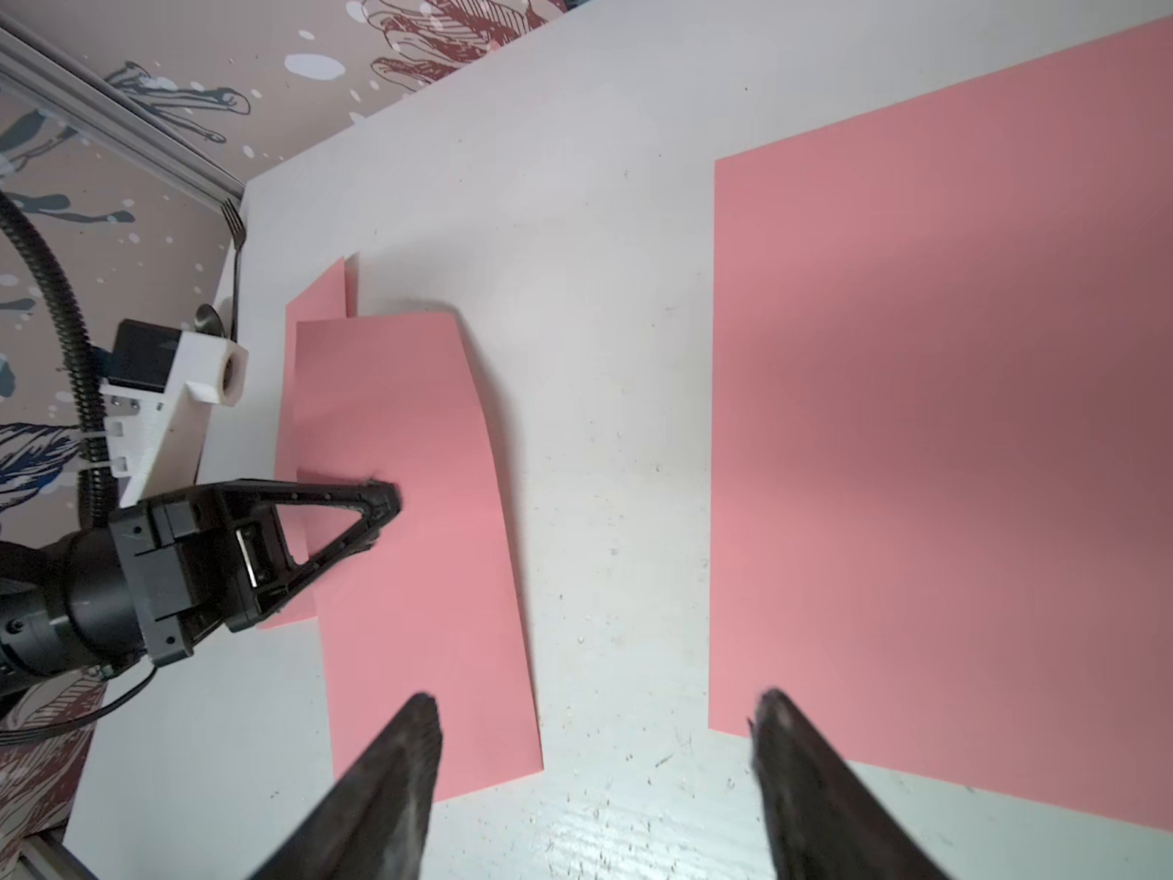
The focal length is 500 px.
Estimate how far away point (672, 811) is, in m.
0.230
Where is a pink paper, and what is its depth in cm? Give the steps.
Pixel: (1002, 380)
Endpoints: (1001, 71), (1001, 791)
Size in the image = 791 - 71 = 720 px
Actual size ≈ 29.6 cm
Depth = focal length * actual size / size in the image = 500 * 29.6 / 720 = 20.6 cm
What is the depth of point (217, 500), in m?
0.230
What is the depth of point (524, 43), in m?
0.432
